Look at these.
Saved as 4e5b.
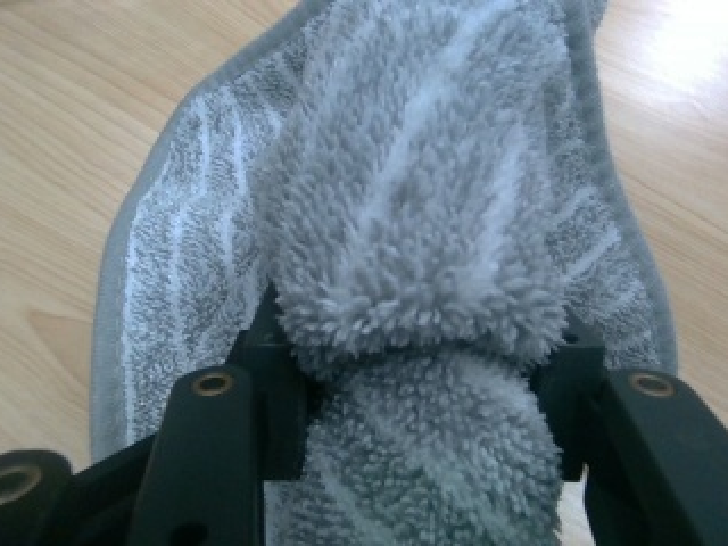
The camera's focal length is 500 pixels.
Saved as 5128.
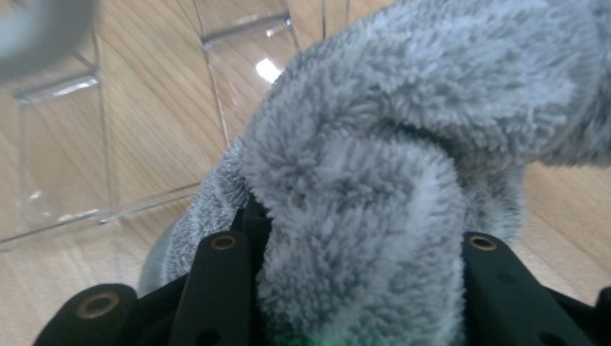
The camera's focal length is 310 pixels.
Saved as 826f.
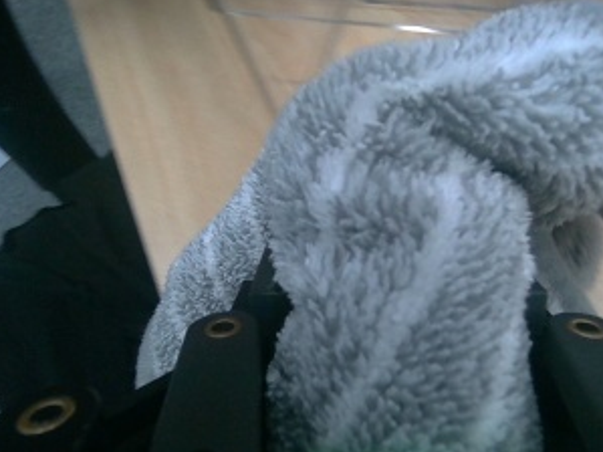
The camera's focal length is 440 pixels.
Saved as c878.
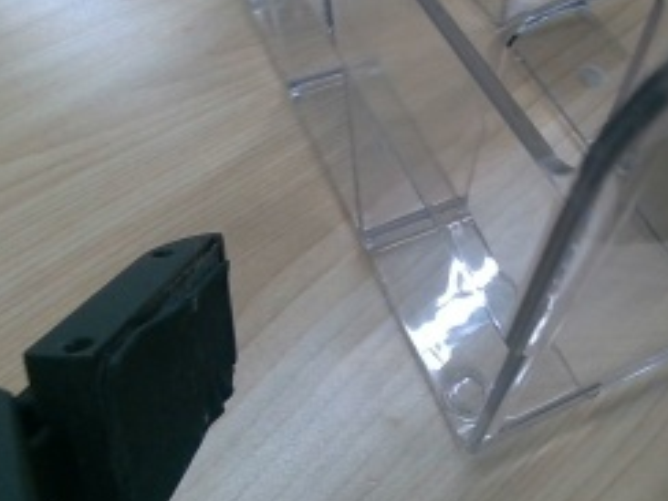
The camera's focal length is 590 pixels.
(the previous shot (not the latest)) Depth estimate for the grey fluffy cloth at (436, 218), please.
About 69 millimeters from the camera.
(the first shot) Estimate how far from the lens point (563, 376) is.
76 millimeters or so.
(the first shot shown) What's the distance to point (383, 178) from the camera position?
Approximately 82 millimeters.
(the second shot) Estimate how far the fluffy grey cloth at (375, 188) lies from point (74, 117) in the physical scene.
About 155 millimeters apart.
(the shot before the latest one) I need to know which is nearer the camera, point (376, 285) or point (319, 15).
I'd say point (376, 285).
